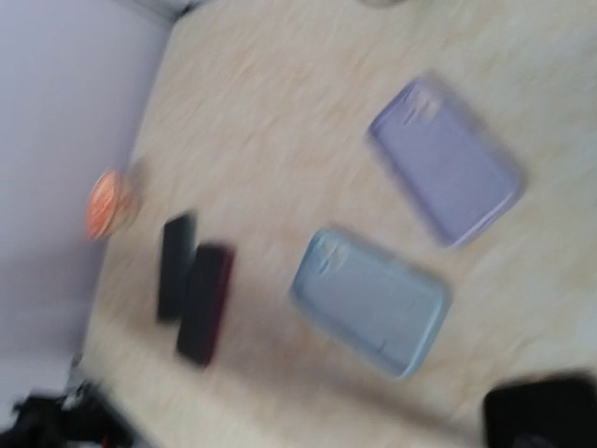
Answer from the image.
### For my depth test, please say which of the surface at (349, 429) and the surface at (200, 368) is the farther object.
surface at (200, 368)

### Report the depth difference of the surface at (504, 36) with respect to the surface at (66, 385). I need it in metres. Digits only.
-0.492

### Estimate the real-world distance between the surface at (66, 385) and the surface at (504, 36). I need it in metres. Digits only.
0.909

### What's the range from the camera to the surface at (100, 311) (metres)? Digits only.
0.800

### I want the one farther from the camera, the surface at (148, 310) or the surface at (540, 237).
surface at (148, 310)

